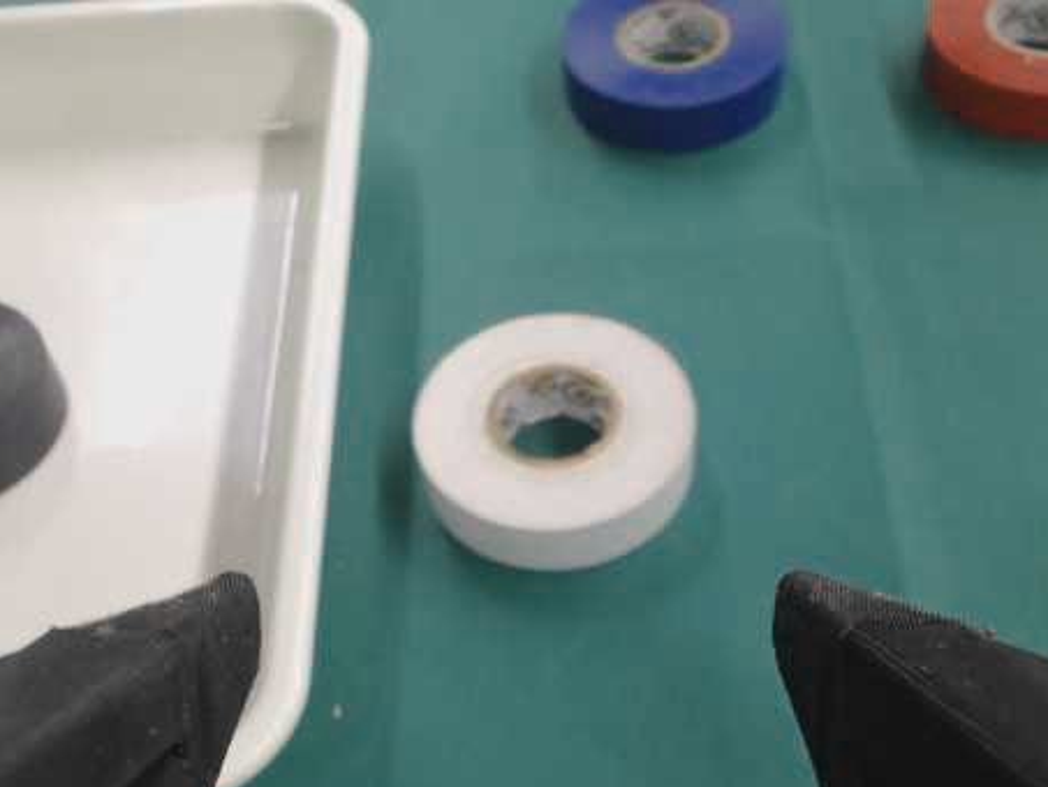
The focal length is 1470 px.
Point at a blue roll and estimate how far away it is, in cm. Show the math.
Pixel: (667, 75)
Edges: (567, 75), (783, 75)
Apparent span = 783 - 567 = 216 px
Real span: about 6.9 cm
Distance from the camera = focal length * real span / apparent span = 1470 * 6.9 / 216 = 47.0 cm
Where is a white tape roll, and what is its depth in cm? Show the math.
Pixel: (574, 510)
Edges: (415, 443), (695, 443)
Apparent span = 695 - 415 = 280 px
Real span: about 7.4 cm
Distance from the camera = focal length * real span / apparent span = 1470 * 7.4 / 280 = 38.9 cm
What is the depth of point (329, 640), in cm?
38.2
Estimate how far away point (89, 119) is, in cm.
50.1
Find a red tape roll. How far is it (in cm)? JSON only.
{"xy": [1042, 70], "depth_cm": 46.2}
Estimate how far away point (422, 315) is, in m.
0.447
